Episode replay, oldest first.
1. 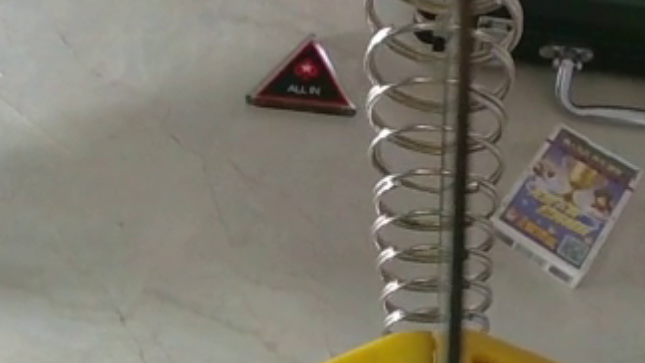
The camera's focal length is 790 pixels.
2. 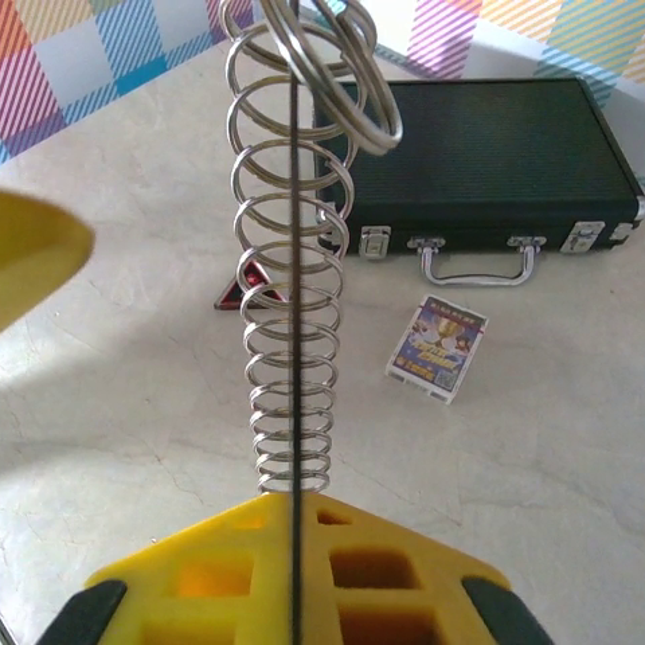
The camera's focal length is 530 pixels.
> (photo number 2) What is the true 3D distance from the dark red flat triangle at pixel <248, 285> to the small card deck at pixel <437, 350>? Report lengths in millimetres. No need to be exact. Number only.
179
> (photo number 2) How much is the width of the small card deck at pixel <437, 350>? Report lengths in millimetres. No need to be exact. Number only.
60
